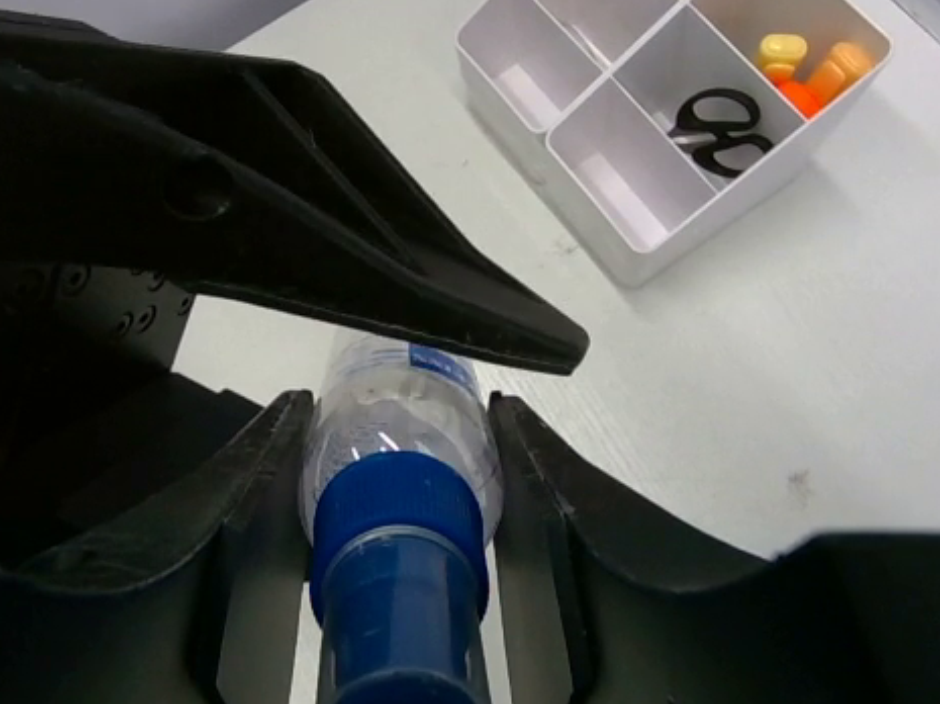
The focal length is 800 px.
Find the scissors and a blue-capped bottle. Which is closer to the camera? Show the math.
Scissors: pixel (700, 136), depth ≈ 46.6 cm
Blue-capped bottle: pixel (399, 492), depth ≈ 10.4 cm
Depths: 10.4 < 46.6
Answer: blue-capped bottle
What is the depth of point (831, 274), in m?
0.485
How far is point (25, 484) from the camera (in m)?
0.135
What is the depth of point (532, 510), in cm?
9.2
